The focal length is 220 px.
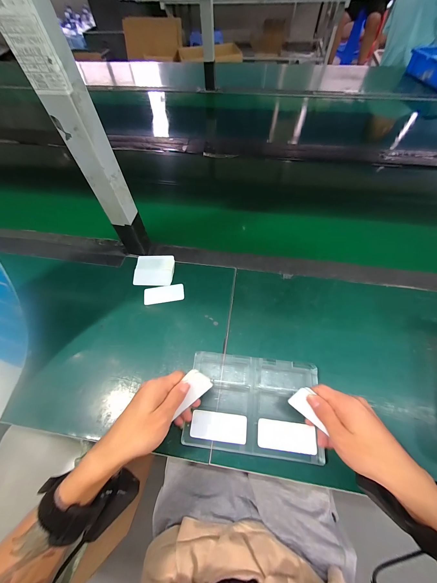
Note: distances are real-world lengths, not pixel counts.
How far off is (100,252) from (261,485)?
0.632 m

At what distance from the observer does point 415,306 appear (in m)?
0.430

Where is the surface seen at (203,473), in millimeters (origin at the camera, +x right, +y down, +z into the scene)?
(-33, 403, 480)

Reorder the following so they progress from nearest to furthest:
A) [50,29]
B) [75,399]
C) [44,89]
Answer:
[50,29] < [44,89] < [75,399]

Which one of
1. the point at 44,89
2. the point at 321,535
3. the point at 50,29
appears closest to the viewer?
the point at 50,29

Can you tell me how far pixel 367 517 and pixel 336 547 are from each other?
96 mm

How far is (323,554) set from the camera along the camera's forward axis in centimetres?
38.5

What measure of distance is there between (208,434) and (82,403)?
21.7 cm

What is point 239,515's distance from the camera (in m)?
0.455

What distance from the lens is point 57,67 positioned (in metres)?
0.233

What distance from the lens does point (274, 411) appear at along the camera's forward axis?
34.0 centimetres

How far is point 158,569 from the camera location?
387 millimetres

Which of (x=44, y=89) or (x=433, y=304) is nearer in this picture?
(x=44, y=89)

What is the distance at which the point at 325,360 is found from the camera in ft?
1.243

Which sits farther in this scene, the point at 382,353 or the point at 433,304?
the point at 433,304

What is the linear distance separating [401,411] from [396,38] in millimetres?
2079

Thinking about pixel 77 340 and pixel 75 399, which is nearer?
pixel 75 399

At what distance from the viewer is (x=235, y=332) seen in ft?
1.335

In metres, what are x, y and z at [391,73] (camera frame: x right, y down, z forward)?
(1.082, -1.365, 1.357)

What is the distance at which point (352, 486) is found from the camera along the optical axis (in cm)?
28.0

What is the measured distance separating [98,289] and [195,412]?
321 millimetres

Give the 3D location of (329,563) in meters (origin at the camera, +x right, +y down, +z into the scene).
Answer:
(0.195, 0.478, 0.381)

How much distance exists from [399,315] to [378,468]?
0.298m
